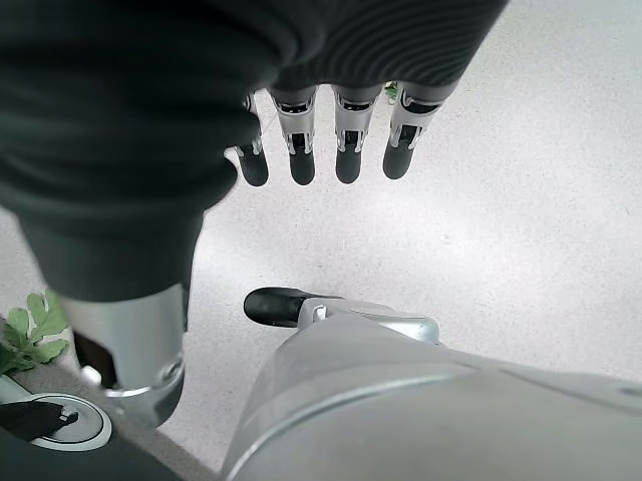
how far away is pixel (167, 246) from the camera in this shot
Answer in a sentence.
The distance from the camera to pixel (167, 246) is 62mm.

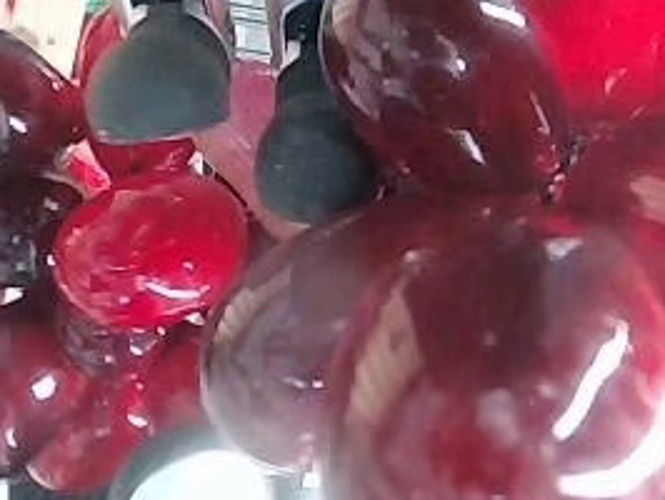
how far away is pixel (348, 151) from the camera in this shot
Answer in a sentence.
The distance from the camera to pixel (348, 151) is 83mm.

